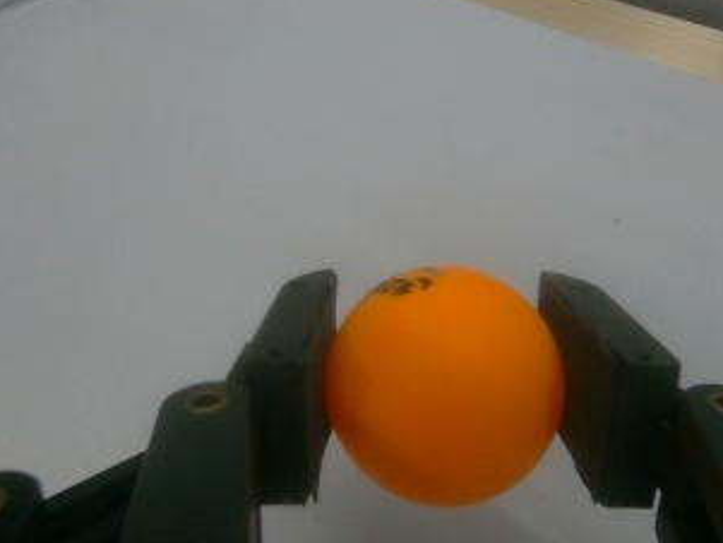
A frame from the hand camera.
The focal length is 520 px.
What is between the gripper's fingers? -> An orange ball
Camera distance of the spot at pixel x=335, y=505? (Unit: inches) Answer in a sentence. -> The distance between the lens and the spot at pixel x=335, y=505 is 5.5 in.
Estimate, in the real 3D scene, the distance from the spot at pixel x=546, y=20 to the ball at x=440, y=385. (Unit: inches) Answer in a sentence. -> The actual distance between the spot at pixel x=546, y=20 and the ball at x=440, y=385 is close to 12.9 in.
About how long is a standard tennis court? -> A standard tennis court is about 23.8 metres long.
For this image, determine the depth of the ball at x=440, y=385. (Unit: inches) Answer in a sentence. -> Looking through the camera, the ball at x=440, y=385 is about 2.7 in away.
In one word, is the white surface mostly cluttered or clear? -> Clear
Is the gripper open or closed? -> The gripper is closed around an object.
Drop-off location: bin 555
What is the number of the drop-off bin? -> The drop-off bin is number 555.
